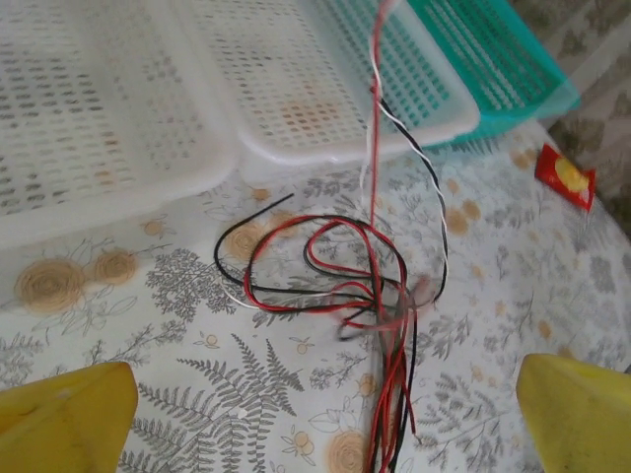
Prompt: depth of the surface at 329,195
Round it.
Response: 40 cm

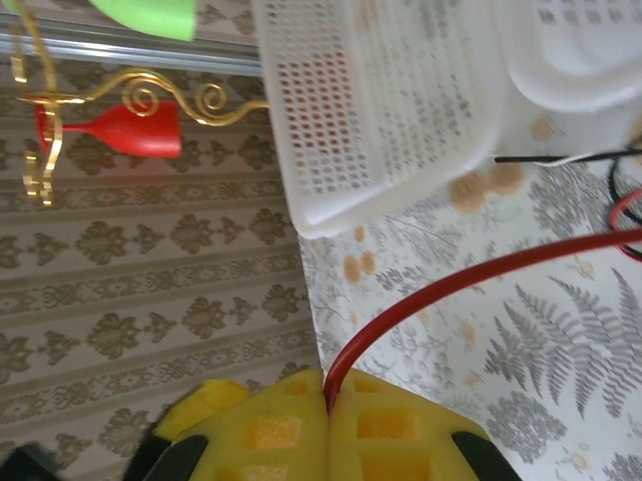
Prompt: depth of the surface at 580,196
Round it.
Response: 26 cm

